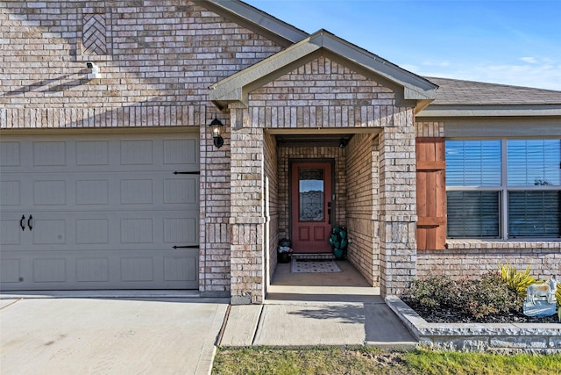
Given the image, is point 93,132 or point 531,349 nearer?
point 531,349

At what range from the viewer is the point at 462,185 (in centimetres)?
638

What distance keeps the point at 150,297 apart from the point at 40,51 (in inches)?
156

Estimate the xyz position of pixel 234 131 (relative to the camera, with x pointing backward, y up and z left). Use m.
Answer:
(-5.31, 0.76, 0.62)

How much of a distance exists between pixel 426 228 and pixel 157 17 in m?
5.18

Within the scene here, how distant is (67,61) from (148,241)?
2938mm

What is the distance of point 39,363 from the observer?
365 cm

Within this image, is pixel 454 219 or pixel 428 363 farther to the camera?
pixel 454 219

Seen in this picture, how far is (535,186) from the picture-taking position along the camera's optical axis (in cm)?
638

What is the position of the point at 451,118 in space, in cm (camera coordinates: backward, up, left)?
(-611, 106, -266)

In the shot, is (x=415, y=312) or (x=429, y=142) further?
(x=429, y=142)

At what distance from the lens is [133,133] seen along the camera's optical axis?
6.05 metres

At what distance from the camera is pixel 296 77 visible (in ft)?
17.5

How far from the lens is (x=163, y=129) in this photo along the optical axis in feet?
19.5

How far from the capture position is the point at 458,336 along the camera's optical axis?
157 inches

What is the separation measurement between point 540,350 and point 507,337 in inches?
13.1

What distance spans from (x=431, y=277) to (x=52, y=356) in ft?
15.2

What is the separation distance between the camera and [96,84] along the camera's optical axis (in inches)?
229

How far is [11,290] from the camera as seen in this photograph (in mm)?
6094

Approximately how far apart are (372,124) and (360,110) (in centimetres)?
25

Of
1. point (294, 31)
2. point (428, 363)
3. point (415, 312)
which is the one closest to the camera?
point (428, 363)

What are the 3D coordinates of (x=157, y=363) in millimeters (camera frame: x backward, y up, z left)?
(-3639, -1620, 1138)

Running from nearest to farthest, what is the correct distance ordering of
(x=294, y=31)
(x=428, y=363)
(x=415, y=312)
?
1. (x=428, y=363)
2. (x=415, y=312)
3. (x=294, y=31)
